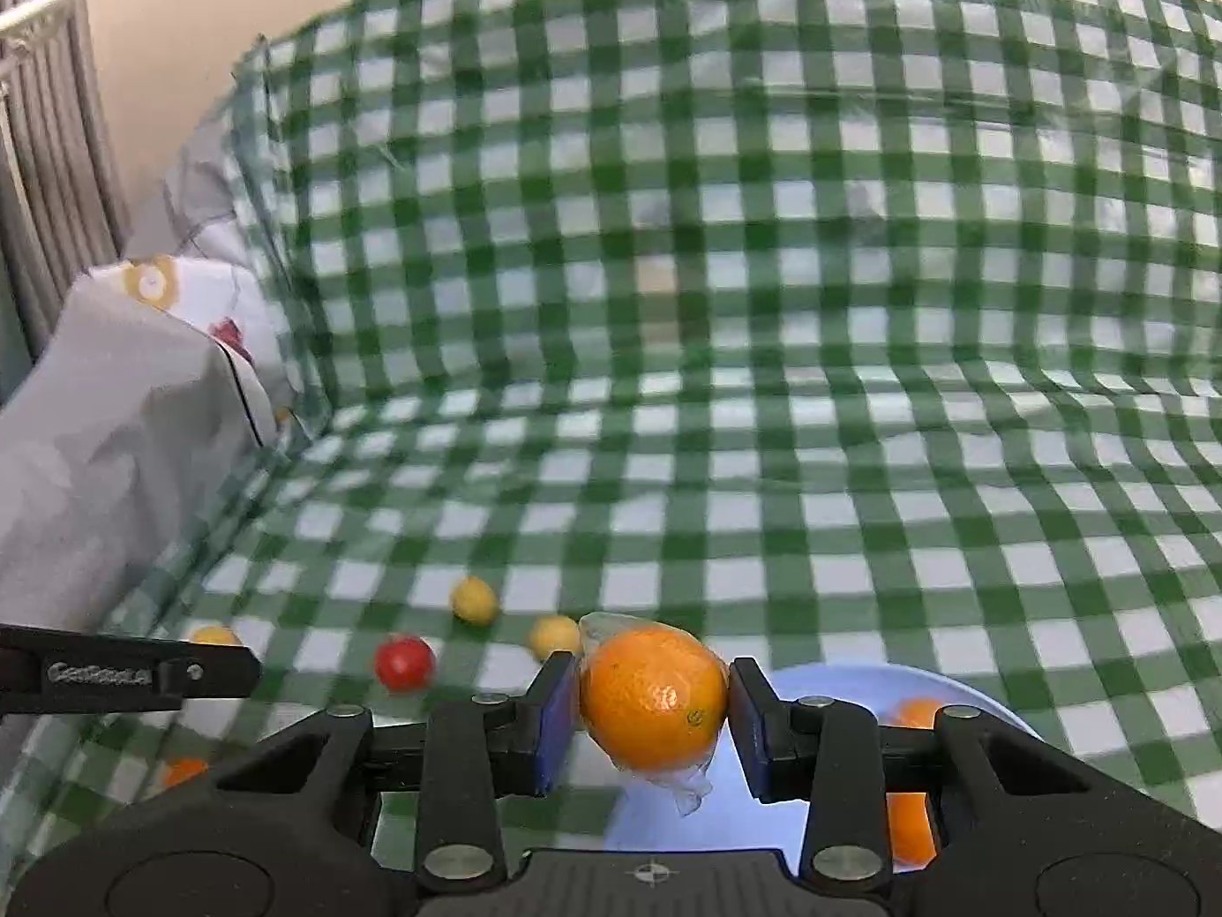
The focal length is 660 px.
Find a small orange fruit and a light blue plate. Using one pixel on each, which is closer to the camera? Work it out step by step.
Small orange fruit: pixel (652, 690), depth ≈ 13.2 cm
Light blue plate: pixel (648, 822), depth ≈ 25.2 cm
Compare the depths: 13.2 < 25.2
Answer: small orange fruit
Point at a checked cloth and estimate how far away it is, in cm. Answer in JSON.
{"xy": [912, 296], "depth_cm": 52.5}
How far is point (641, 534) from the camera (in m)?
0.418
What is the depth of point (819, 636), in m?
0.339
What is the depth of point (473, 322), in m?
0.566
